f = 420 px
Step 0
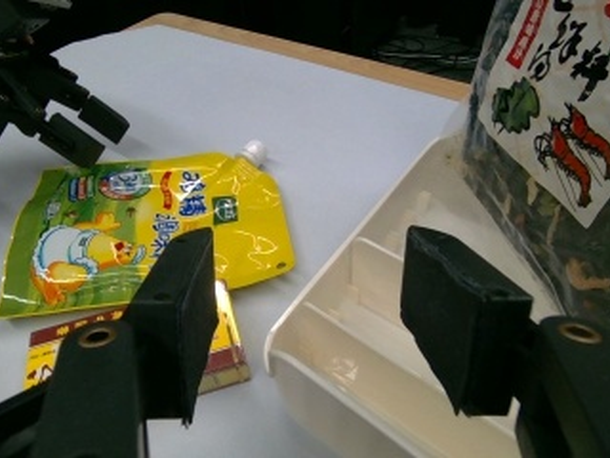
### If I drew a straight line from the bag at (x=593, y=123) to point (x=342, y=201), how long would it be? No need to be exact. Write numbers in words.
eighteen centimetres

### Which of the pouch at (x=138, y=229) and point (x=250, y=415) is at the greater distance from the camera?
the pouch at (x=138, y=229)

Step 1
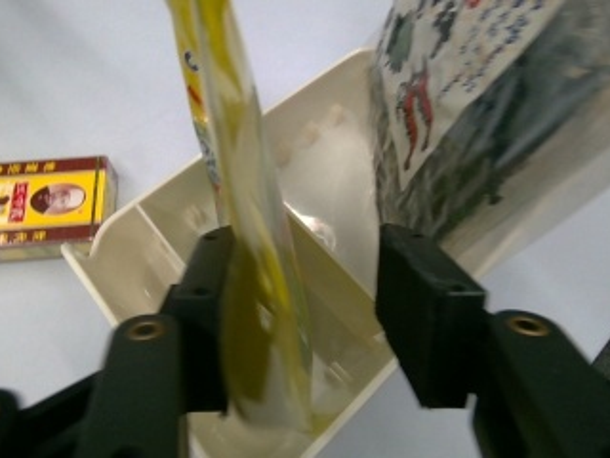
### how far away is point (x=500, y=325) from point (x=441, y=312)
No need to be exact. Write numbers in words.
one centimetre

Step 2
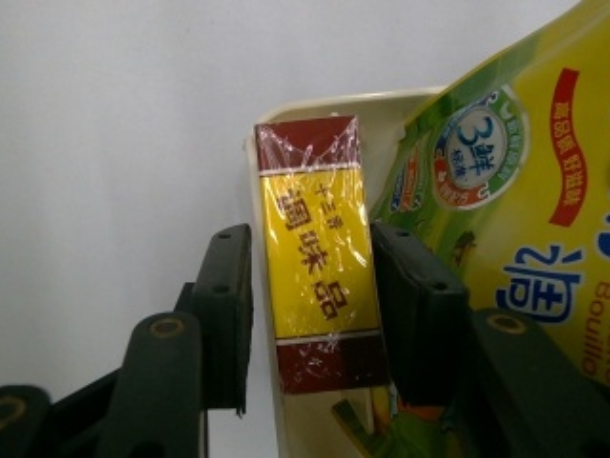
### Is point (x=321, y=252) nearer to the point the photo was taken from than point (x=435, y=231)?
yes

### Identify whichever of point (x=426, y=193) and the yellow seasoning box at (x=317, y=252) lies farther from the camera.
point (x=426, y=193)

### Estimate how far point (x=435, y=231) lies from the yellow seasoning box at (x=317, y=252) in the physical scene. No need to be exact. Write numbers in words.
six centimetres

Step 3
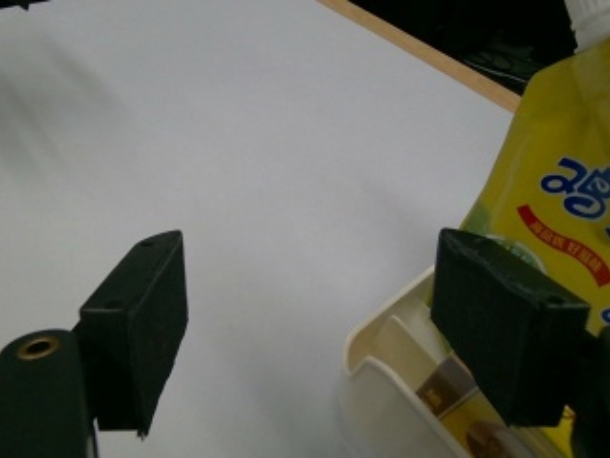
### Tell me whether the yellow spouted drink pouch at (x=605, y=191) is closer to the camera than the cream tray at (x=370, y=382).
yes

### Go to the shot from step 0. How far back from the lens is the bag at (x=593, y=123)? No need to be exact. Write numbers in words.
eighteen centimetres

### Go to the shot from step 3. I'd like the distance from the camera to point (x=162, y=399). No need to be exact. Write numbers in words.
twenty-two centimetres

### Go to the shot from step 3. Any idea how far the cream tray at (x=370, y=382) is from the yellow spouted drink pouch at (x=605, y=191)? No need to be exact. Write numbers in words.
ten centimetres

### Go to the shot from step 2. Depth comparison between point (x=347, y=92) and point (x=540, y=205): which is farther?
point (x=347, y=92)

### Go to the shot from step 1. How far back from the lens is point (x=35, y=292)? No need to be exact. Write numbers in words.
twenty-four centimetres

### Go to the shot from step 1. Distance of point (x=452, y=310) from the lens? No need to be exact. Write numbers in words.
seven centimetres

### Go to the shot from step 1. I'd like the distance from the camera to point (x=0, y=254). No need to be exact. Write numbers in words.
twenty-three centimetres

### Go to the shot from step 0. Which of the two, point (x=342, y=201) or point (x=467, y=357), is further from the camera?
point (x=342, y=201)

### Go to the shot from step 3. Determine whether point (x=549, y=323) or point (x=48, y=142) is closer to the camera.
point (x=549, y=323)

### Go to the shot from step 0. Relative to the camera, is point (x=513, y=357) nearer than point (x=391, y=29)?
yes

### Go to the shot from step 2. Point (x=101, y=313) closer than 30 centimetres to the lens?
yes

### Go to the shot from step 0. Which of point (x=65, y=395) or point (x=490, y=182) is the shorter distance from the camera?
point (x=65, y=395)

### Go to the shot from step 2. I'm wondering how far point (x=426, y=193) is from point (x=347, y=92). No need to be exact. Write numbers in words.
nine centimetres

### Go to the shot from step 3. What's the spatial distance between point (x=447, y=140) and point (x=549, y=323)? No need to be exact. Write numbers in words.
thirty-six centimetres

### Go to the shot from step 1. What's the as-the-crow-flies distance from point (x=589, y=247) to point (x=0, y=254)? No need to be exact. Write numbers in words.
thirty-eight centimetres

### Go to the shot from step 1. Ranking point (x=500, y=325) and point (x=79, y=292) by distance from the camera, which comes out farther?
point (x=79, y=292)

